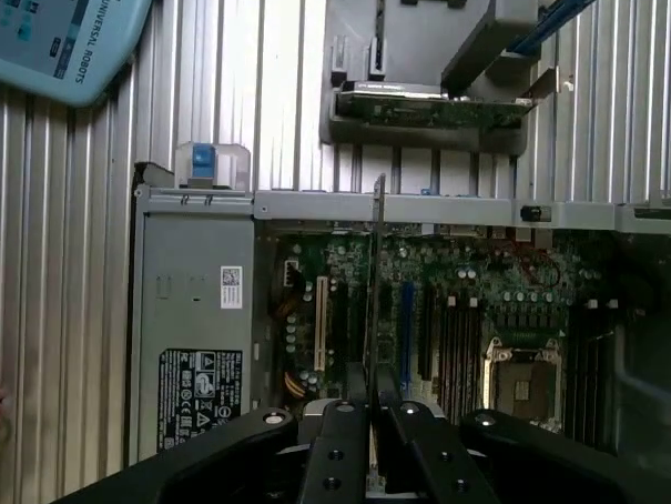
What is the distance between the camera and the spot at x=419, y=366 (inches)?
16.4 inches
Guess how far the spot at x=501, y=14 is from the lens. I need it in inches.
11.5 inches
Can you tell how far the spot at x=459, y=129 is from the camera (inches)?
16.7 inches
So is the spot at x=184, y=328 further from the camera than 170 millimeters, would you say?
yes
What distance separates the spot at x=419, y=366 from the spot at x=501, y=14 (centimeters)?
29.8 centimeters
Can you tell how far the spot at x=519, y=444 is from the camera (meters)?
0.094 meters
